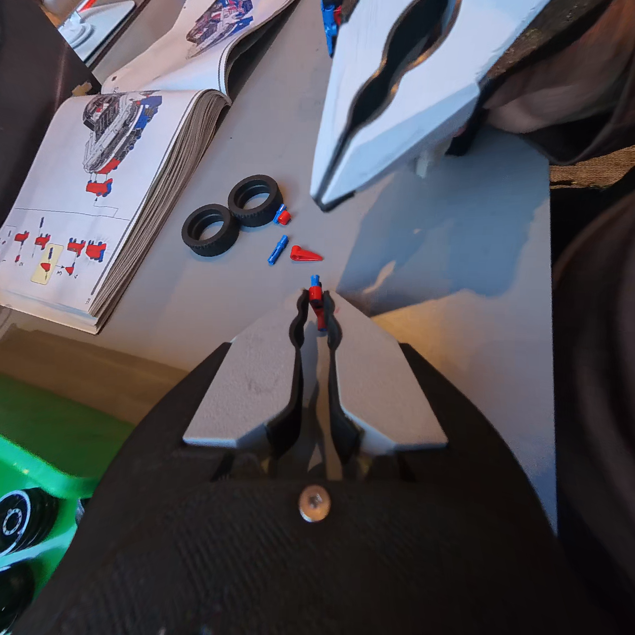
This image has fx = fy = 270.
<question>Next, the distance between pixel x=631, y=510 and pixel x=341, y=175.
Options: 16.8 cm | 23.7 cm</question>
<answer>23.7 cm</answer>
<question>Looking at this photo, what's the depth of pixel x=486, y=181?
Options: 18.4 cm | 40.4 cm | 3.8 cm | 8.4 cm</question>
<answer>18.4 cm</answer>
<question>How far back from the lens is pixel x=77, y=441?
Options: 9.0 cm | 33.8 cm | 17.4 cm</question>
<answer>9.0 cm</answer>
<question>pixel x=124, y=305 or pixel x=374, y=358 nearer to camera
Options: pixel x=374, y=358 | pixel x=124, y=305</question>
<answer>pixel x=374, y=358</answer>
<question>In this picture, how far from the camera is pixel x=341, y=175?
Options: 10.5 cm | 7.2 cm</question>
<answer>10.5 cm</answer>
<question>Report the point-to-point distance between pixel x=631, y=148 and pixel x=124, y=305.
Options: 356.9 cm | 150.1 cm | 97.3 cm | 231.4 cm</question>
<answer>150.1 cm</answer>
